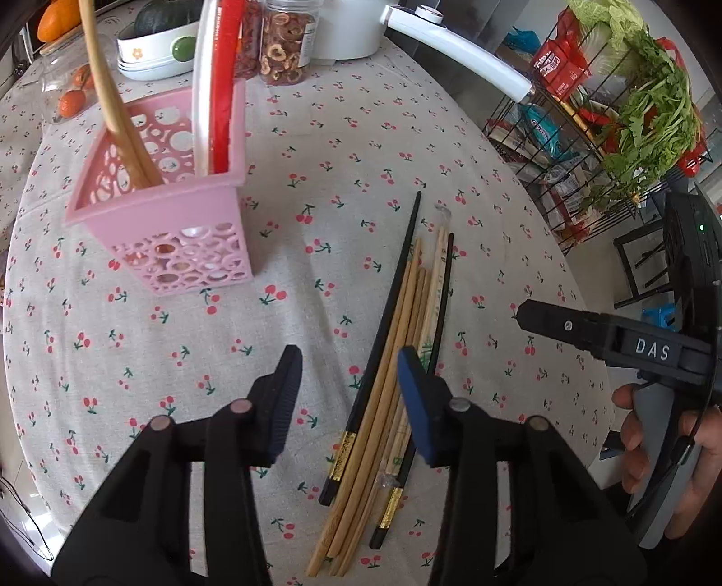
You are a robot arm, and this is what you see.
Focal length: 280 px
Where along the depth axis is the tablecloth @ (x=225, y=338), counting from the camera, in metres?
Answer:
0.154 m.
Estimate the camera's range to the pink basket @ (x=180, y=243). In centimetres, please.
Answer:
10.9 cm.
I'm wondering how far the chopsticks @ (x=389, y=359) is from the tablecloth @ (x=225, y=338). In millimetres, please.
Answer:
My estimate is 102 mm.
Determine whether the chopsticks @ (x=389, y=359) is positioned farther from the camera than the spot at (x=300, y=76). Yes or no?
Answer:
No.
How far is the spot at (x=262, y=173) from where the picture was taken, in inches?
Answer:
The camera is 8.0 in from the spot at (x=262, y=173).
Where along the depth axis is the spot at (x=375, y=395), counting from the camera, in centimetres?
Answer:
I'd say 15.8 cm.
